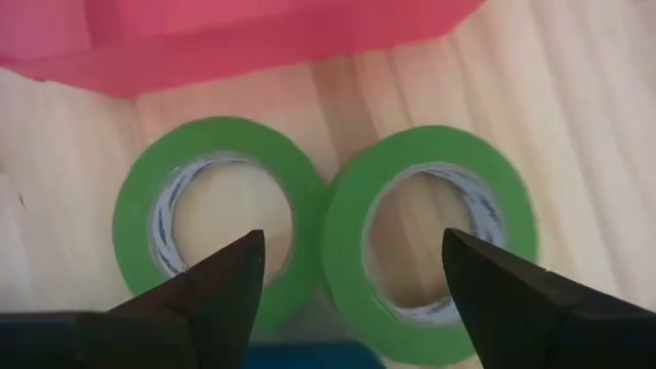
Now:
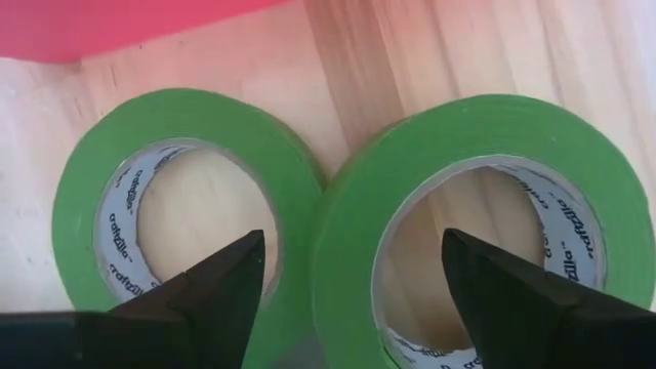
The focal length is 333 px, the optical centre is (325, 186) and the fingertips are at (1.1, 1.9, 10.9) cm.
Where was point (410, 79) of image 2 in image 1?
[381, 115]
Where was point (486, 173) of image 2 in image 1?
[432, 179]
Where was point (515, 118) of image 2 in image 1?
[446, 137]
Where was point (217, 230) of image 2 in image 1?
[237, 224]
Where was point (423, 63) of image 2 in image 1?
[389, 106]
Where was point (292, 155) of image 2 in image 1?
[304, 163]
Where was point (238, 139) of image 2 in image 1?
[266, 151]
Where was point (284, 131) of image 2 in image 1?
[297, 147]
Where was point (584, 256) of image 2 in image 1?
[497, 231]
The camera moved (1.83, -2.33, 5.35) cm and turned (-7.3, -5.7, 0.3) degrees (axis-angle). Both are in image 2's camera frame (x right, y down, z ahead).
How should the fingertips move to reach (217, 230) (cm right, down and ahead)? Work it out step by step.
In image 1: (237, 224)
Lens distortion: small
With the camera's turn undone = (237, 224) rotated by (7.3, 5.7, -0.3) degrees = (272, 181)
Disparity in x = 272 - 217 = 55 px
Pixels from centre = 272 - 325 = -53 px
Depth = (focal length × move right - pixels from centre × move ahead) / disparity = (333 × 1.83 - (-53) × 5.35) / 55 = (609.39 - (-283.55)) / 55 = 892.94 / 55 = 16.2 cm
Right of the camera = (x - centre x) × depth / focal length = (217 - 325) × 16.2 / 333 = -5.3 cm
Down from the camera = (y - centre y) × depth / focal length = (230 - 186) × 16.2 / 333 = 2.1 cm
Offset = (right, down, depth) - fingertips = (-5.3, 2.1, 16.2) - (1.1, 1.9, 10.9) = (-6.4, 0.2, 5.3) cm
Between the fingers? no
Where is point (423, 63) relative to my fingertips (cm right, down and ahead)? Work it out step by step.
In image 1: (389, 106)
Lens distortion: small
With the camera's turn undone = (389, 106) rotated by (7.3, 5.7, -0.3) degrees = (427, 56)
Disparity in y = 56 - 63 = -7 px, too small to triangulate
Depth by eye ≈ 13.9 cm
Right of the camera = (x - centre x) × depth / focal length = (423 - 325) × 13.9 / 333 = 4.1 cm
Down from the camera = (y - centre y) × depth / focal length = (63 - 186) × 13.9 / 333 = -5.1 cm
Offset = (right, down, depth) - fingertips = (4.1, -5.1, 13.9) - (1.1, 1.9, 10.9) = (3.0, -7.0, 3.0) cm
Between the fingers? no
